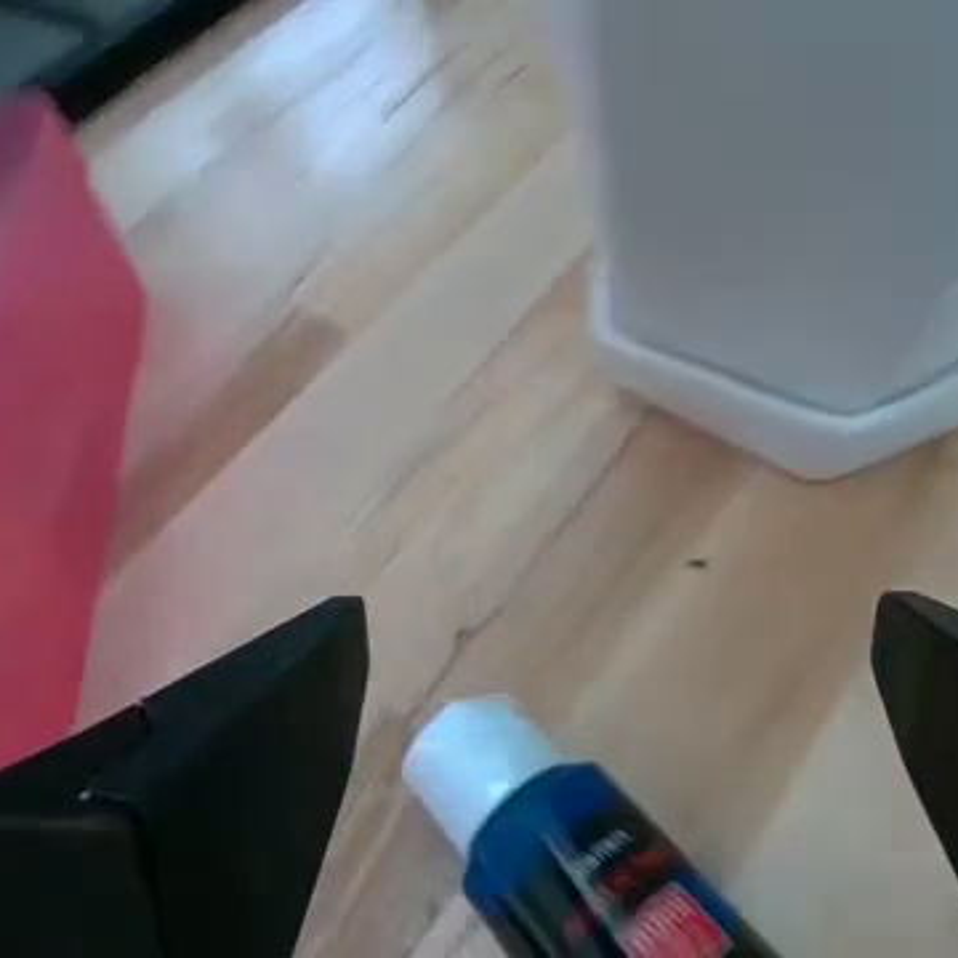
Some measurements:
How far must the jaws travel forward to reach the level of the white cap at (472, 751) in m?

0.036 metres.

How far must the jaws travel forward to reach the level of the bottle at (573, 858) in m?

0.015 metres.

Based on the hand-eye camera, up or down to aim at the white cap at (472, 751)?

Down.

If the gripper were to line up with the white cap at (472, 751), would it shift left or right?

Left.

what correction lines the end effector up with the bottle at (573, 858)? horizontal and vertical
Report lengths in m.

0.007 metres to the left / 0.050 metres down.

